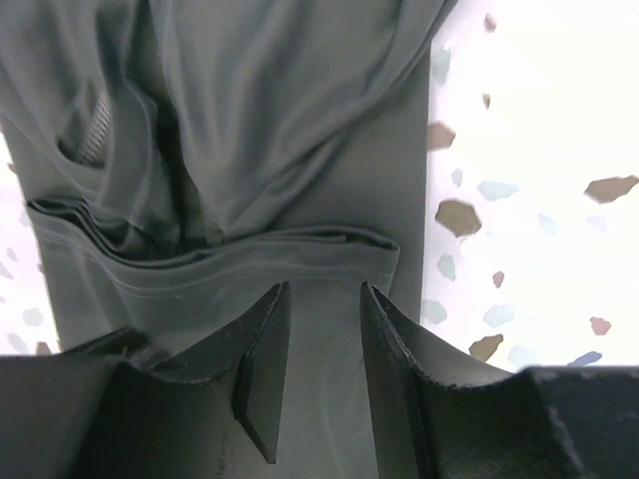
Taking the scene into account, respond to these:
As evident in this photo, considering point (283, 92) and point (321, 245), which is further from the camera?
point (321, 245)

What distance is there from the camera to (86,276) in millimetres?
218

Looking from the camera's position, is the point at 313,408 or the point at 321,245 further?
the point at 313,408

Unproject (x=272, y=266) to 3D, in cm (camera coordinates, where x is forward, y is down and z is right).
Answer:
(19.5, 1.1, -2.8)

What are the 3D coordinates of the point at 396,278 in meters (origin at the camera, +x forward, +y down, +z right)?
(0.194, 0.016, 0.034)

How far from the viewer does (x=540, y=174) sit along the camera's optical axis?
0.166 m

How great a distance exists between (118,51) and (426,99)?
129mm

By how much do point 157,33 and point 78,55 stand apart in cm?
5.8

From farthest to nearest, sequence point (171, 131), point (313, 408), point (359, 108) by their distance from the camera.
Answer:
1. point (313, 408)
2. point (171, 131)
3. point (359, 108)

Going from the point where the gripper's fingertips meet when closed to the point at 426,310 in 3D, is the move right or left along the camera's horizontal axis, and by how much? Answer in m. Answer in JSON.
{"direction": "right", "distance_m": 0.052}

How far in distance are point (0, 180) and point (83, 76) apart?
0.092 meters

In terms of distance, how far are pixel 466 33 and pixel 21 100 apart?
20.2 centimetres

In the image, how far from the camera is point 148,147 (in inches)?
6.48

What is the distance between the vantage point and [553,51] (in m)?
0.150

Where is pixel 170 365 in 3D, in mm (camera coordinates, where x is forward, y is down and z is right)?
(73, 22, -29)

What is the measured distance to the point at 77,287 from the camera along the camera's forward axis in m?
0.226

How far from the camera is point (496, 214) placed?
176 millimetres

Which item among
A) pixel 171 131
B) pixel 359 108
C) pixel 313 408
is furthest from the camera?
pixel 313 408

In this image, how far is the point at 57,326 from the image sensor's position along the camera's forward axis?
9.58 inches

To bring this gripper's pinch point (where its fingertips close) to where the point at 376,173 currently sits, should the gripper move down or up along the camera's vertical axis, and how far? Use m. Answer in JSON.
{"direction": "up", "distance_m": 0.050}

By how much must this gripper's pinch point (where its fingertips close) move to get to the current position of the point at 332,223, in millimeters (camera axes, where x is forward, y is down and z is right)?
(40, -29, 4)

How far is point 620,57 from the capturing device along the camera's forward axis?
147 millimetres

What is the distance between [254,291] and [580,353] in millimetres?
164

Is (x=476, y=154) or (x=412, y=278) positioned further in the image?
(x=412, y=278)

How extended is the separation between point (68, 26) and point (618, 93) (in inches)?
9.57

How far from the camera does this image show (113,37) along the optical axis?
16.0cm

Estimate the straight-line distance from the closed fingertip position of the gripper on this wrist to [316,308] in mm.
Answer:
56
